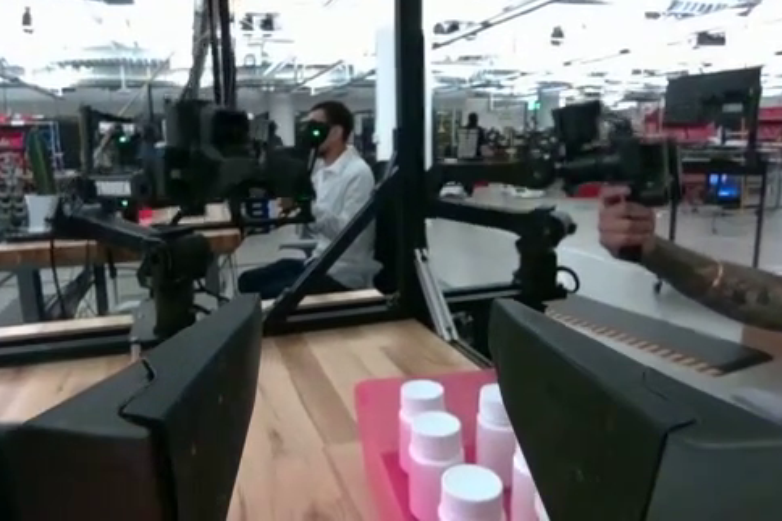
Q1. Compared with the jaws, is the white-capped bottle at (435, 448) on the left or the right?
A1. Should be right.

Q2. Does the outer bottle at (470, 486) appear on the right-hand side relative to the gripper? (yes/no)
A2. yes

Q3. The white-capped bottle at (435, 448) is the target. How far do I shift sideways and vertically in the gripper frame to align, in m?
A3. It's 0.059 metres right and 0.212 metres down.

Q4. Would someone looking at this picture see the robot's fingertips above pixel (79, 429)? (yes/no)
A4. Yes.

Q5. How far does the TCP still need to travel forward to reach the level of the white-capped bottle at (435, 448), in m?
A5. That'd be 0.198 metres.

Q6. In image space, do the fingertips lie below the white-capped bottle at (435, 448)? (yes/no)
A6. No.

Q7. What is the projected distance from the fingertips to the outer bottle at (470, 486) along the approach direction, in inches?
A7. It's 5.6 inches.

